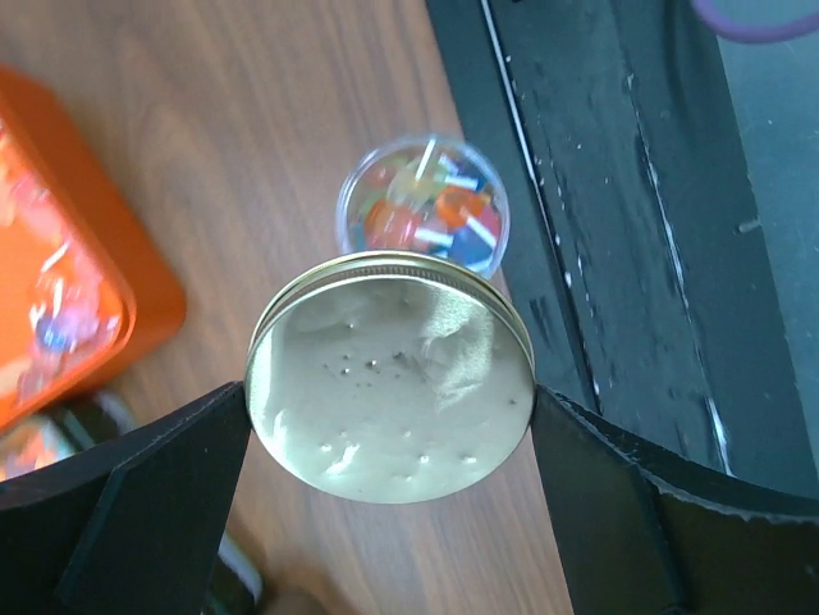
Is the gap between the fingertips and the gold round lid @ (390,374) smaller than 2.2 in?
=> yes
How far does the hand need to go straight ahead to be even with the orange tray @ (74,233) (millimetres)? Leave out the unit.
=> 115
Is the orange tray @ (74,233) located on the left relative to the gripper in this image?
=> yes
